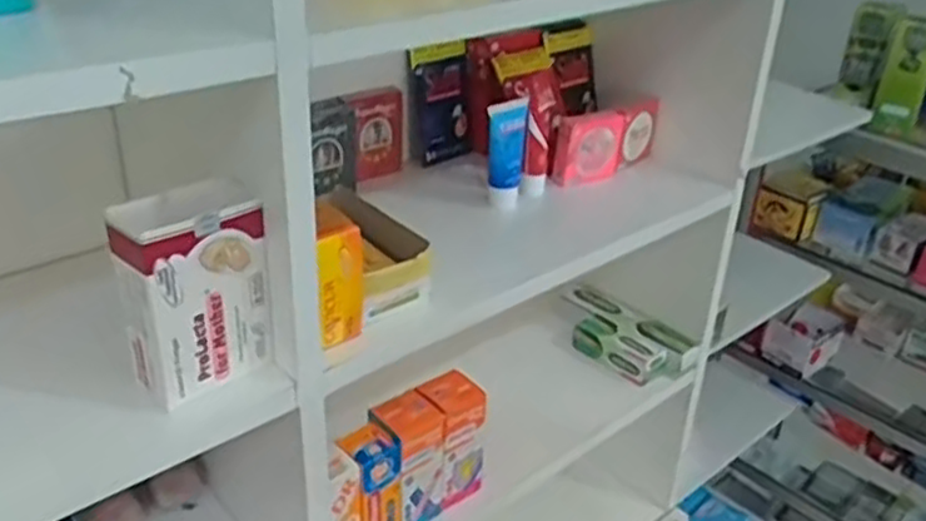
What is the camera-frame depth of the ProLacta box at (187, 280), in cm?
49.9
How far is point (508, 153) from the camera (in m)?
0.733
